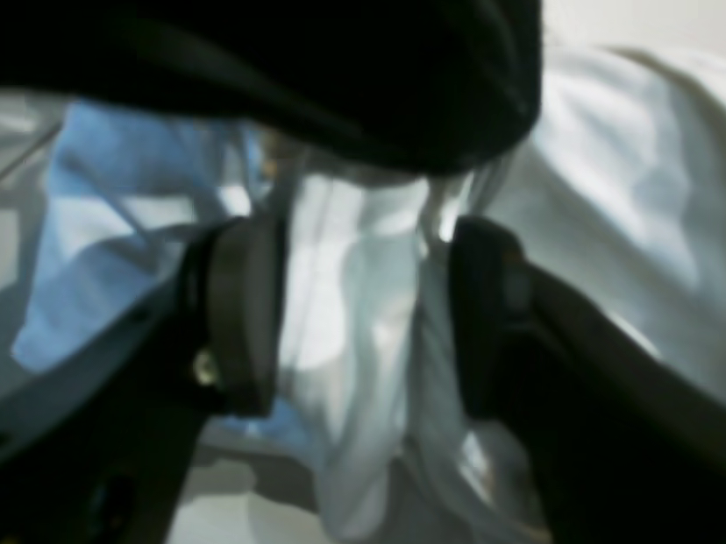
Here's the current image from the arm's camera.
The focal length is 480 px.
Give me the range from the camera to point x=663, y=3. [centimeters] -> Estimated at 18.2 cm.
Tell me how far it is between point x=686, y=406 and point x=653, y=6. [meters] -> Roughly 0.182 m.
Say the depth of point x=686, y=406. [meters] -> It's 0.060 m away.
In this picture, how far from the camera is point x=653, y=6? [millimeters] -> Its depth is about 181 mm.
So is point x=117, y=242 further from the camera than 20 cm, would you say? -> No.
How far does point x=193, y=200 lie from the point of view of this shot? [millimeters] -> Approximately 114 mm.
